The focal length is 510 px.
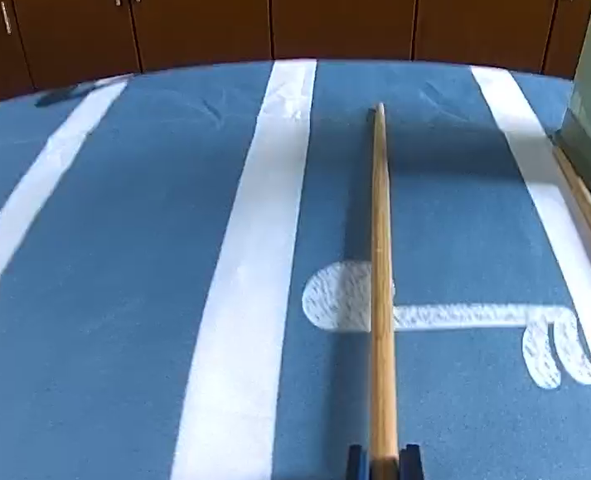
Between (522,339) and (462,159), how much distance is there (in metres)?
0.113

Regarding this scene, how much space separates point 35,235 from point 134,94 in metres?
0.142

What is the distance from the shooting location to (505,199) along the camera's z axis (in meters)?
0.217

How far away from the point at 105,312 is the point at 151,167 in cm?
9.6

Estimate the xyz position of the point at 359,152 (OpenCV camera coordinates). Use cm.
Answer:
(3.0, -4.4, 24.9)

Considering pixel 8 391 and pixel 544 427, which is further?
pixel 8 391

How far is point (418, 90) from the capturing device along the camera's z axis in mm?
304

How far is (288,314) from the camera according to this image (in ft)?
0.566

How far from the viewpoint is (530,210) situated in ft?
0.690

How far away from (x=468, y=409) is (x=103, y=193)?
0.637ft

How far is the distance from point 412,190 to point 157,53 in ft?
4.415

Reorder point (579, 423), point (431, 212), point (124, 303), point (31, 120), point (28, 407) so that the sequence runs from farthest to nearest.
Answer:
point (31, 120) > point (431, 212) > point (124, 303) > point (28, 407) > point (579, 423)

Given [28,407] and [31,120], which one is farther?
[31,120]

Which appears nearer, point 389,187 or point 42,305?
point 42,305

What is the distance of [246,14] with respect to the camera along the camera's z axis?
1296 mm

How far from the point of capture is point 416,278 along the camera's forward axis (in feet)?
0.596

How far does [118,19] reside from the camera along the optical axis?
4.264ft

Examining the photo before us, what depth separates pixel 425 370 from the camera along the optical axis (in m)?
0.151

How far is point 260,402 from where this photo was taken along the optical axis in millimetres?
147

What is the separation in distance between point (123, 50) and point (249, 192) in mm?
1353

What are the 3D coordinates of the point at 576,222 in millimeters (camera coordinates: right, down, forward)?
(124, -12, 203)

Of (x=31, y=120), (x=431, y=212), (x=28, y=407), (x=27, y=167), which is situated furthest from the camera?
(x=31, y=120)

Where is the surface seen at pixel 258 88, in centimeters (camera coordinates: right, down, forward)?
(-2.6, -9.6, 31.4)
